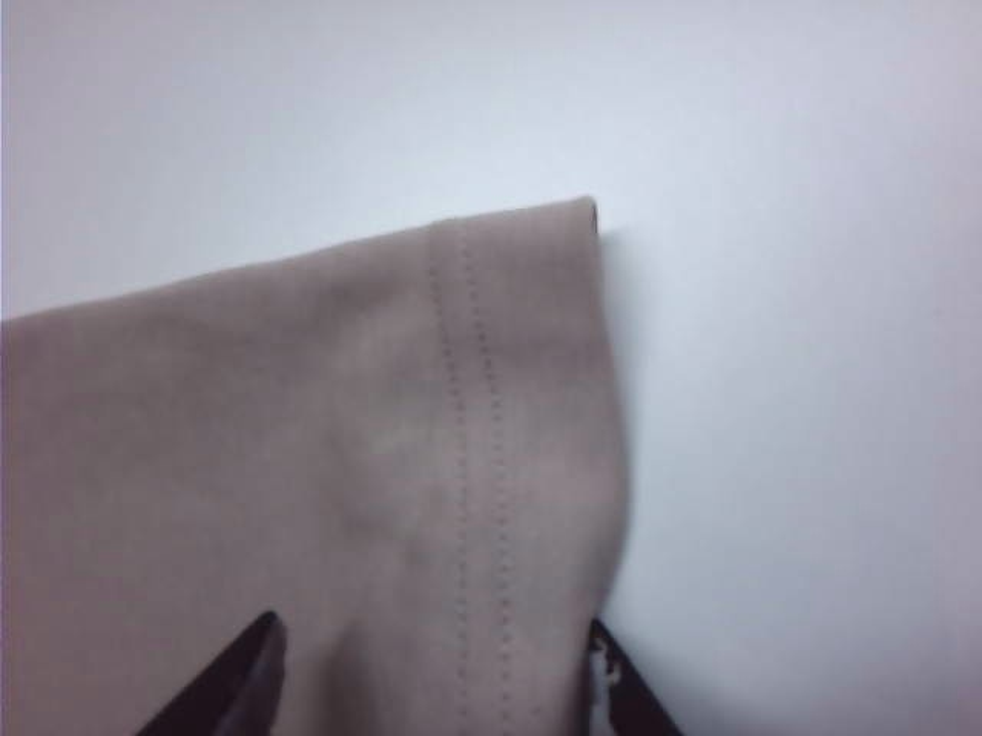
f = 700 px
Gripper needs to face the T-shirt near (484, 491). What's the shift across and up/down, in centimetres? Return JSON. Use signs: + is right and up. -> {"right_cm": 0.6, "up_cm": 1.2}
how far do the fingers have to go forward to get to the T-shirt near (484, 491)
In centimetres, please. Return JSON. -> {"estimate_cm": 1.6}
